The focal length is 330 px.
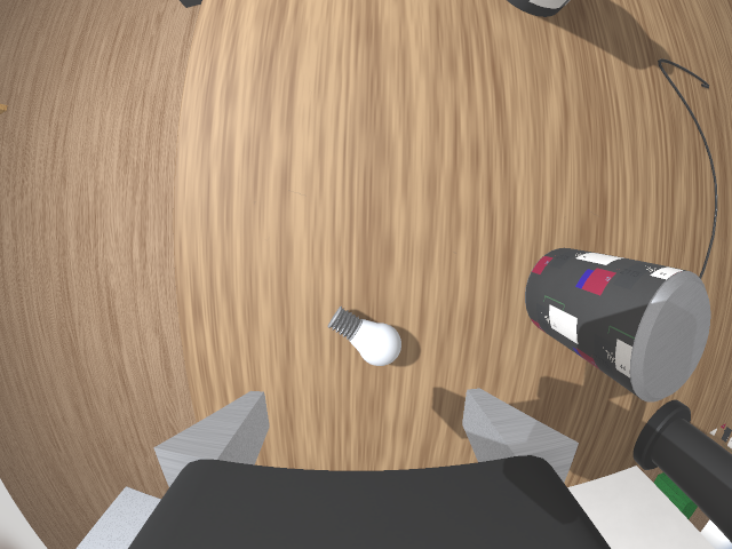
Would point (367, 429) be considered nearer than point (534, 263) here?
No

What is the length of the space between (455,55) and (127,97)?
4.888 feet

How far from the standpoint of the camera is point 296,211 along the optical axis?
0.698 feet

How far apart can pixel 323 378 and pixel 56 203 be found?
1763 mm

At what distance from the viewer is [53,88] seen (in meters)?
0.971

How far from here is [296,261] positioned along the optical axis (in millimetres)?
218

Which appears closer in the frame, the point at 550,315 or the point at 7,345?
the point at 550,315

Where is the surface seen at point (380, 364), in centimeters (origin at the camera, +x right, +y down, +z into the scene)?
(0.9, 5.7, 20.3)

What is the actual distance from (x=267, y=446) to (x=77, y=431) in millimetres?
2143

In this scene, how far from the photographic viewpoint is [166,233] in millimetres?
1103

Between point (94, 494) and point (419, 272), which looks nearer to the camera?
point (419, 272)

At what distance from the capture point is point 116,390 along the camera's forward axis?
1.222 m

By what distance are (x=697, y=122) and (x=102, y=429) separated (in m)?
2.353

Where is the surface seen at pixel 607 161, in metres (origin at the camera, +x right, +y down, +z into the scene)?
(0.196, -0.091, 0.204)

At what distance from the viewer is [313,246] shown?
21.7 cm

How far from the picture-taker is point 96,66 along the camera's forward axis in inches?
38.15

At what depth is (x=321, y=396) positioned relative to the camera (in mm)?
234
